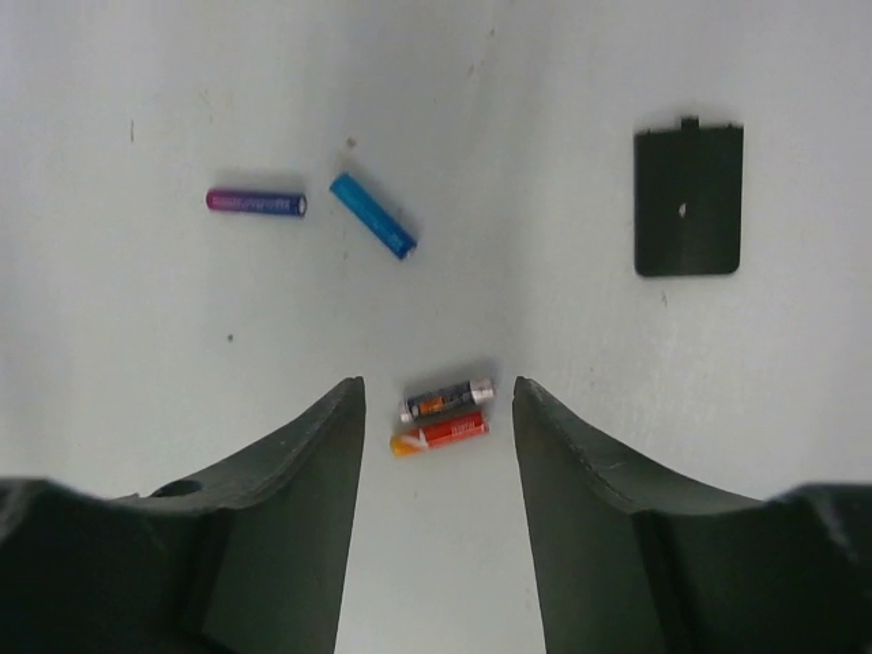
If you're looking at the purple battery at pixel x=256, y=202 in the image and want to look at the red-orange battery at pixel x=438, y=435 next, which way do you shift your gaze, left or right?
right
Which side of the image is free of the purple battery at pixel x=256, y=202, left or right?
right
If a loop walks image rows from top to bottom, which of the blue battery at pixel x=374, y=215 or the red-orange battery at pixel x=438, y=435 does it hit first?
the blue battery
